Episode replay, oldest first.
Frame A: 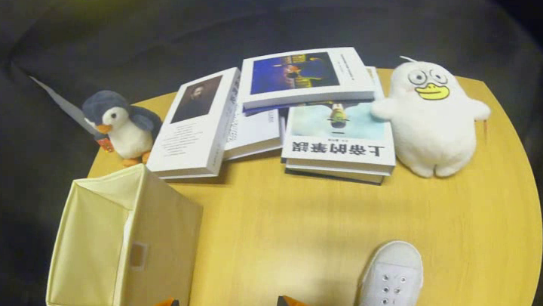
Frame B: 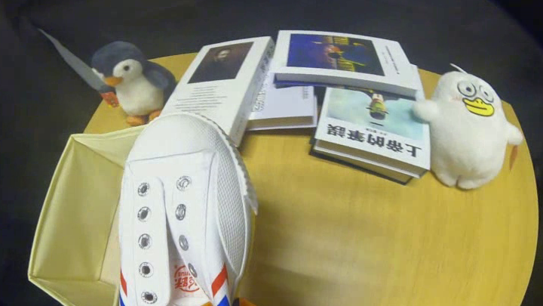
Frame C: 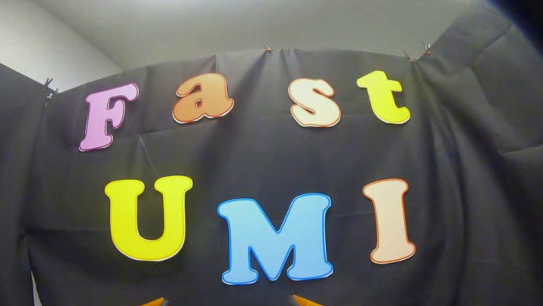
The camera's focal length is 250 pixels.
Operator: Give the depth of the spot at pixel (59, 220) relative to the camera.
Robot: ~717 millimetres
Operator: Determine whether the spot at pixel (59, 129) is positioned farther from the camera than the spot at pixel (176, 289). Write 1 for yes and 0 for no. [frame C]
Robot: 1
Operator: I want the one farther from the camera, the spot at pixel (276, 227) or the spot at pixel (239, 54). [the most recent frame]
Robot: the spot at pixel (239, 54)
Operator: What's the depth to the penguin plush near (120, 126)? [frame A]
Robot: ~459 millimetres
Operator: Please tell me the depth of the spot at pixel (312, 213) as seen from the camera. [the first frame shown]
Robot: ~380 millimetres
